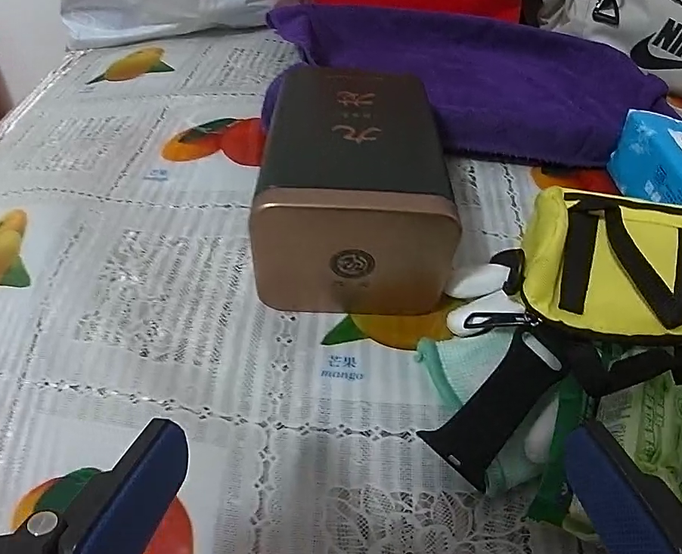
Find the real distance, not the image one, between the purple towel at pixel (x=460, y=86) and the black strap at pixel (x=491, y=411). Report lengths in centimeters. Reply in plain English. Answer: Straight-line distance, the purple towel at pixel (x=460, y=86) to the black strap at pixel (x=491, y=411): 29.2 cm.
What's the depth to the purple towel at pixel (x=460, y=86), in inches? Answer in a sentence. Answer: From the viewpoint of this photo, the purple towel at pixel (x=460, y=86) is 14.0 in away.
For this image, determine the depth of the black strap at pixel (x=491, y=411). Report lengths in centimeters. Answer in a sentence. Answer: From where the picture was taken, the black strap at pixel (x=491, y=411) is about 15.6 cm away.
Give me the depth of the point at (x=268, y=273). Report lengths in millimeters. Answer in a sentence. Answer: The point at (x=268, y=273) appears at a camera distance of 191 mm.
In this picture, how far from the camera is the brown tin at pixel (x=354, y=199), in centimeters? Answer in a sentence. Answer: From the lens, the brown tin at pixel (x=354, y=199) is about 16.8 cm away.
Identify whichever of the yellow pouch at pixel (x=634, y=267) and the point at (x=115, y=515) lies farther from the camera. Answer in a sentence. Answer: When the yellow pouch at pixel (x=634, y=267) and the point at (x=115, y=515) are compared by camera distance, the farther is the yellow pouch at pixel (x=634, y=267).
